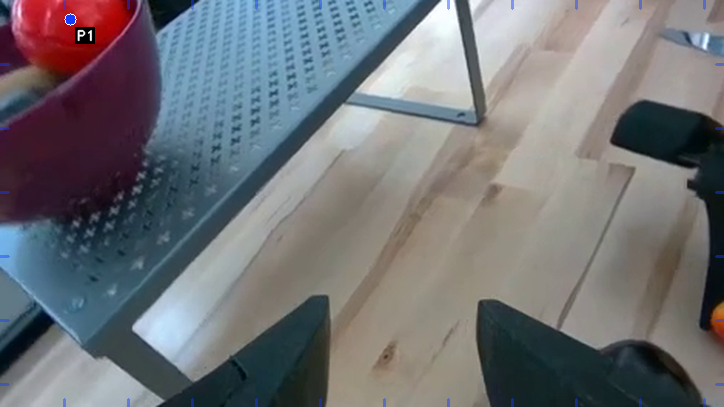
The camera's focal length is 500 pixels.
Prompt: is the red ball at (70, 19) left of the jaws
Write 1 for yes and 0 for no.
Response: 1

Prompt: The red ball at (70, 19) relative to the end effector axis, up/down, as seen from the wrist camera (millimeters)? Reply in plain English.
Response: Viewed through the wrist-mounted camera, the red ball at (70, 19) is displaced vertically from the gripper's boresight by 70 mm up.

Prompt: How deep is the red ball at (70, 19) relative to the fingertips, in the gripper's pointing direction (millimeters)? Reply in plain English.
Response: For the fingertips to be even with the red ball at (70, 19), the arm must advance 158 mm.

